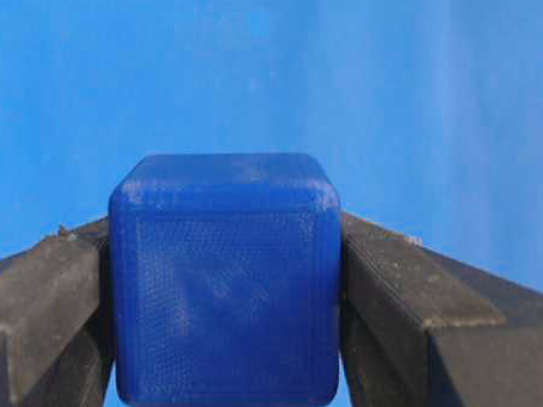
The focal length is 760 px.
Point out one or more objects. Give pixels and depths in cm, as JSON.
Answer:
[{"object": "blue block", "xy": [226, 281], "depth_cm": 12.9}]

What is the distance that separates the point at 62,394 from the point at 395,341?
0.191 feet

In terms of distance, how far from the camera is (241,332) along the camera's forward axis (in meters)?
0.131

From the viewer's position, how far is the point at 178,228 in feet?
0.416

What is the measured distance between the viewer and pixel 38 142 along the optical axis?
13.27 inches

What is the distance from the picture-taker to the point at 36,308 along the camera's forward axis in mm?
101

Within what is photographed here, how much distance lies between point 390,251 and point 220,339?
33mm

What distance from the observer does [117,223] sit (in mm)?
126

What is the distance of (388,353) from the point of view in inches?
4.42

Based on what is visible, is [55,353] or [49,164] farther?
[49,164]

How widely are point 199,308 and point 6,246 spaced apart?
9.58 inches

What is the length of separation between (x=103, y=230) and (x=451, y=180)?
24.5cm

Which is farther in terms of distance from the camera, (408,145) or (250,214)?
(408,145)

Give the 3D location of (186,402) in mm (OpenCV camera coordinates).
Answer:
(-15, 35, 131)

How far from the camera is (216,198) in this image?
0.127 meters

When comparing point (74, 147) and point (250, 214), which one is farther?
point (74, 147)

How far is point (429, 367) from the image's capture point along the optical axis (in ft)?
0.311

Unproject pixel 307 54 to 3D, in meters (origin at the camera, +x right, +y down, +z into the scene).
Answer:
(0.016, -0.067, 0.341)
